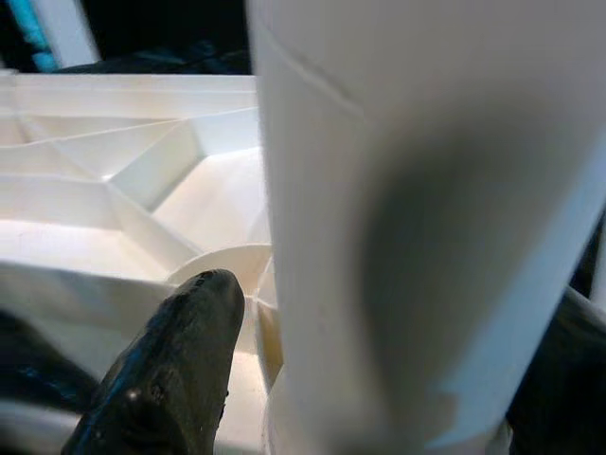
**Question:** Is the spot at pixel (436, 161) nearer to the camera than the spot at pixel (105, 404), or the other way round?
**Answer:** the spot at pixel (105, 404)

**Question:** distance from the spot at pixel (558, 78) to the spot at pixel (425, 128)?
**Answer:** 0.027 metres

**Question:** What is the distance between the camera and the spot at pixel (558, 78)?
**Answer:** 0.078 metres

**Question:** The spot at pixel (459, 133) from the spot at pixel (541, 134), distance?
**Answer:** 0.018 metres

